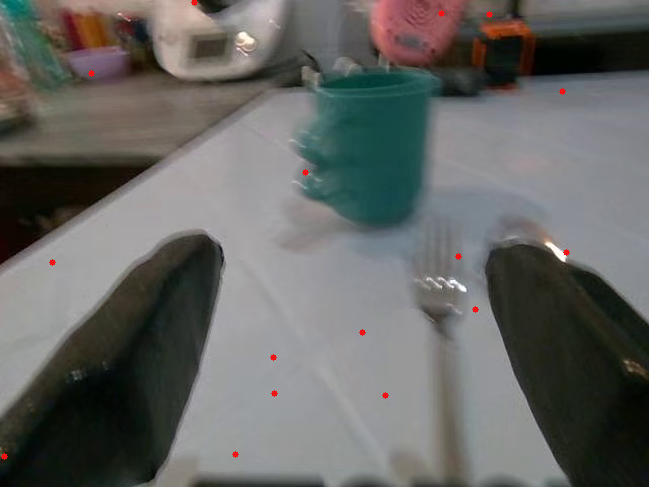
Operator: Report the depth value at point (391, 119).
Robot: Around 23.8 cm
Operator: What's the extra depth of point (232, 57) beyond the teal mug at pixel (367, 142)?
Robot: Around 58.5 cm
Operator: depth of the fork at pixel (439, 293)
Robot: Around 22.4 cm
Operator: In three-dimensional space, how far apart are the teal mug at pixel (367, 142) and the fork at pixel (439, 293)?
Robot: Around 9.7 cm
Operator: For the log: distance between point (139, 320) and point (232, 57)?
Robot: Around 86.8 cm
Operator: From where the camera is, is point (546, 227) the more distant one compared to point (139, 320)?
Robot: Yes
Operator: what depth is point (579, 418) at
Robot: Around 6.7 cm
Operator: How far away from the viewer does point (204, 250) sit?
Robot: Around 9.0 cm
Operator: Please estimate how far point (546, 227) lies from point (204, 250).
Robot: Around 25.3 cm
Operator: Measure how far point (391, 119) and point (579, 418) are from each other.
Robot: Around 19.7 cm
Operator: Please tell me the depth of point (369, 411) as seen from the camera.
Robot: Around 16.7 cm
